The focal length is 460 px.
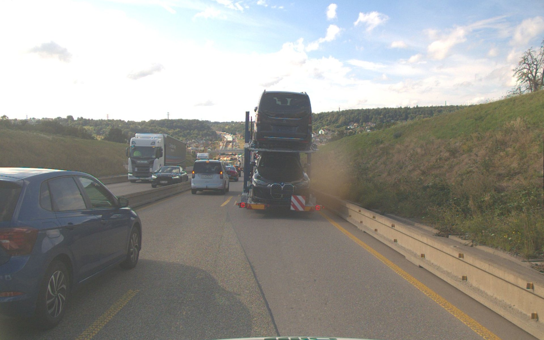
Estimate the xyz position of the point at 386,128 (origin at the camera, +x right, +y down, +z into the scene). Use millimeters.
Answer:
(13095, -4441, 54692)

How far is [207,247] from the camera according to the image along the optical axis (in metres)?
8.78

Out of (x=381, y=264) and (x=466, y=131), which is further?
(x=466, y=131)

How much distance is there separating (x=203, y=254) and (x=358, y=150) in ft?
140

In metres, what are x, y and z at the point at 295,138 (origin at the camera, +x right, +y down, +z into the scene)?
(0.59, -0.86, 14.24)

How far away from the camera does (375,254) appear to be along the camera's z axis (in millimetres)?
8360

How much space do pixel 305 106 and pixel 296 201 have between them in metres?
2.83

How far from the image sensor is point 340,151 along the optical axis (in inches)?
2476

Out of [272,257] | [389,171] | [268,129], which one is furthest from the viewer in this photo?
[389,171]

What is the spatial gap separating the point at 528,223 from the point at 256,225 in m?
6.36

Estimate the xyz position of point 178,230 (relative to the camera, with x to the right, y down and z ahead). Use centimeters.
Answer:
(-237, 147, 1112)

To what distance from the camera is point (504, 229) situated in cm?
877

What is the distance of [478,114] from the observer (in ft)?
101

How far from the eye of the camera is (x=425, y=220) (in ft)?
41.9

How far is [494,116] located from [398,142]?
10441 millimetres

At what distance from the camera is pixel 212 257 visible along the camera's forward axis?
7826mm

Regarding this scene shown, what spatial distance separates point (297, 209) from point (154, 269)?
277 inches

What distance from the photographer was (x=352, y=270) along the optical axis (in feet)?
22.7

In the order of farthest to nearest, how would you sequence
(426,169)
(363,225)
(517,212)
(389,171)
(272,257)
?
(389,171) > (426,169) > (363,225) > (517,212) > (272,257)

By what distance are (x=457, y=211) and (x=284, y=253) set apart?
19.3 ft

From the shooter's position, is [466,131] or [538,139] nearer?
[538,139]

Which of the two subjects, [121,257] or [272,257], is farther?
[272,257]

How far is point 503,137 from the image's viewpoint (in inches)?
886
